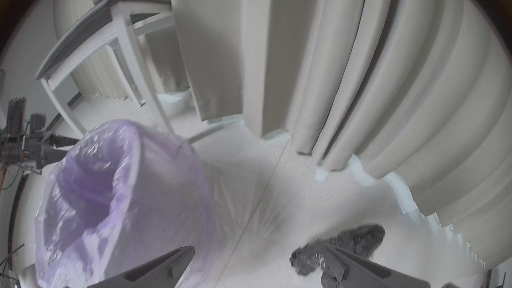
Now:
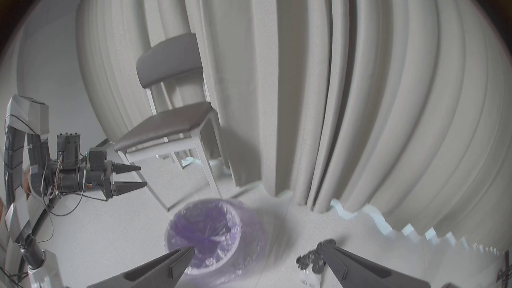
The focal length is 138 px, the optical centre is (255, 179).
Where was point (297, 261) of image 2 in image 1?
[293, 255]
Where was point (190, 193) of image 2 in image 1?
hidden
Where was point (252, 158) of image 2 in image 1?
[227, 71]
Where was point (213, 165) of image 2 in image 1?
[177, 99]
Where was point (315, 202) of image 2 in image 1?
[327, 154]
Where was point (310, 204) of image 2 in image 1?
[318, 155]
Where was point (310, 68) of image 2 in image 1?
out of view
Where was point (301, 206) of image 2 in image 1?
[303, 156]
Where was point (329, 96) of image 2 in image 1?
out of view
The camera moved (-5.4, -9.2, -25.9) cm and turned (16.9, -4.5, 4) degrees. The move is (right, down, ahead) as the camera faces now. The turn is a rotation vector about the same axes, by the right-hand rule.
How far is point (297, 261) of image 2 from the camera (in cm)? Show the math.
Same point in image 1: (293, 255)
Lens distortion: too large to triangulate
Depth by eye ≈ 42.0 cm
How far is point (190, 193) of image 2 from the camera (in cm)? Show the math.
Same point in image 1: hidden, so can't triangulate
Depth by eye ≈ 77.6 cm
